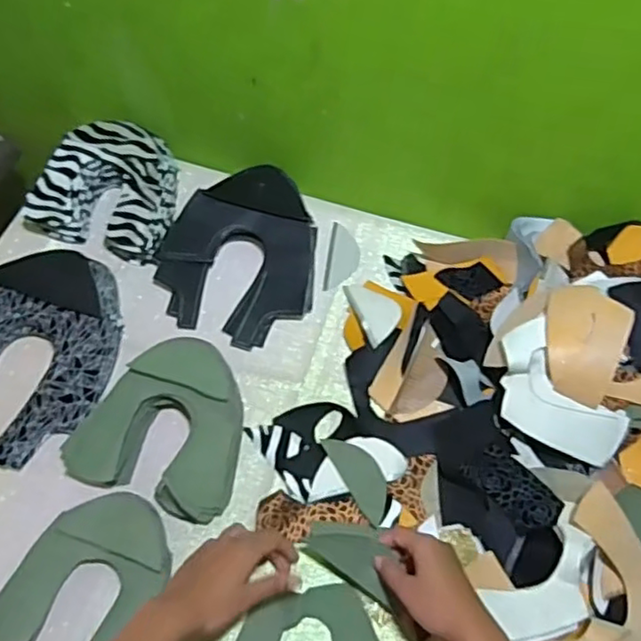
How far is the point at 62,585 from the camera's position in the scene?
0.620 m

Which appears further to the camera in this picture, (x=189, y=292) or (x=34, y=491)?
(x=189, y=292)

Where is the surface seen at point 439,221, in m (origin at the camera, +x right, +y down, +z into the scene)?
(0.156, -0.129, 0.826)

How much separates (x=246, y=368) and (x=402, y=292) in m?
0.214

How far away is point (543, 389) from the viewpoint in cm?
66.7

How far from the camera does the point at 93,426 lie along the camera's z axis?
67.9 centimetres

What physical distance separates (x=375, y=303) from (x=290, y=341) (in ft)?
0.369

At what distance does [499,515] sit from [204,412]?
1.042 feet

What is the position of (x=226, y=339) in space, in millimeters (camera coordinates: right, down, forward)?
(-111, 22, 756)

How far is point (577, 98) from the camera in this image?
641mm

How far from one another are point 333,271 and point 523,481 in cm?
33.6

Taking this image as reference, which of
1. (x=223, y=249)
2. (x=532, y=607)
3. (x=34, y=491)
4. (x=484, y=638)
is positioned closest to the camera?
(x=484, y=638)

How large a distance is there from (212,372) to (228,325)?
94 mm

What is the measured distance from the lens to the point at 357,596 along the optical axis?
625 millimetres

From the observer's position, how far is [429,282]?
0.787 metres

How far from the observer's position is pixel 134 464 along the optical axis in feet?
2.259

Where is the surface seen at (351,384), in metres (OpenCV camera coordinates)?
(0.036, 0.073, 0.731)

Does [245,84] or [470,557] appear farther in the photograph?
[245,84]

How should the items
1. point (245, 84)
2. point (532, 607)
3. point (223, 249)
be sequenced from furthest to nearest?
1. point (223, 249)
2. point (245, 84)
3. point (532, 607)

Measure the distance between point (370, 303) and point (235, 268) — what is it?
176mm

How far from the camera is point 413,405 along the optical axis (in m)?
0.721

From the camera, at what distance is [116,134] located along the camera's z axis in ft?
2.658

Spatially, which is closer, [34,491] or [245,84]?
[34,491]
